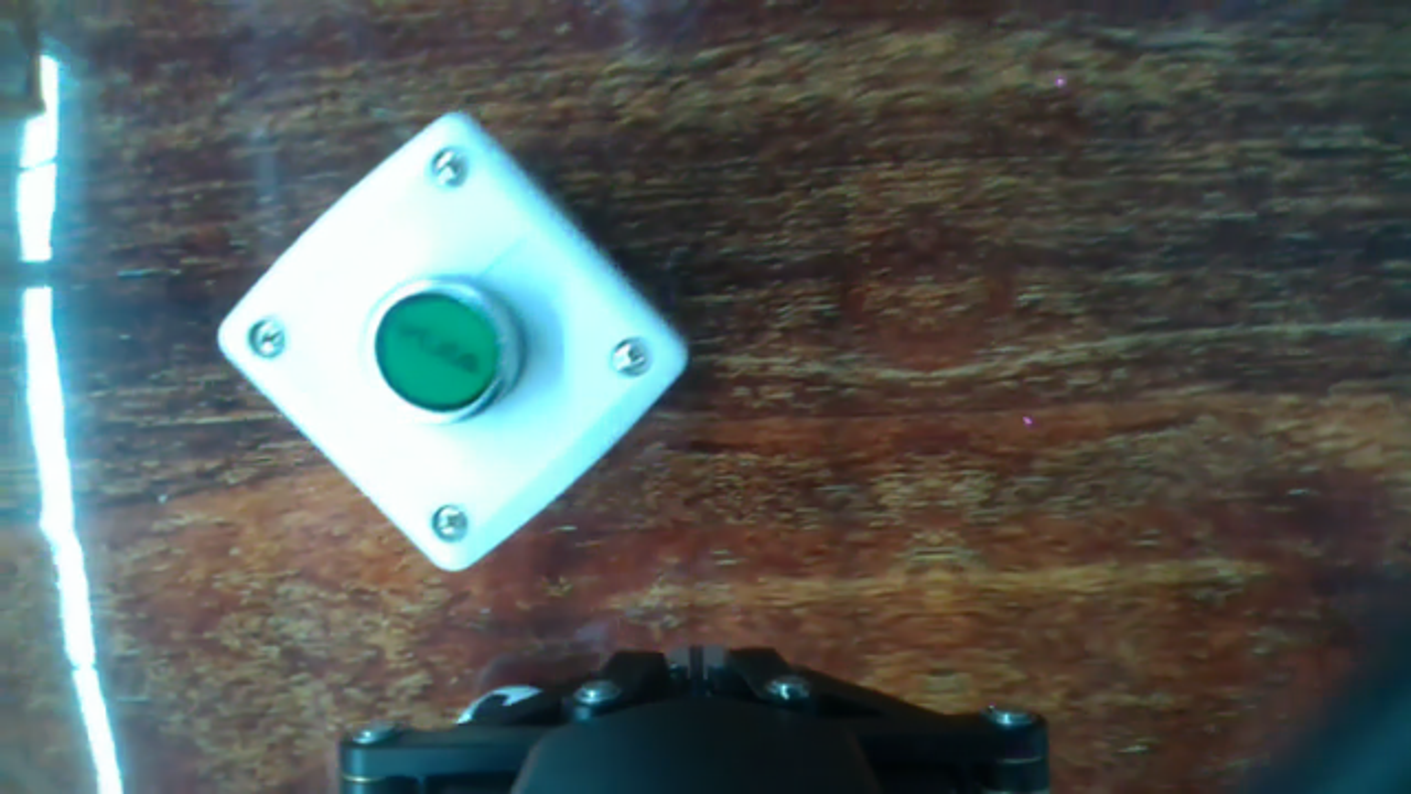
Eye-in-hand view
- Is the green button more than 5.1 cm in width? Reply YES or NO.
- NO
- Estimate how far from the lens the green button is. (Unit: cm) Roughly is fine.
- 19 cm
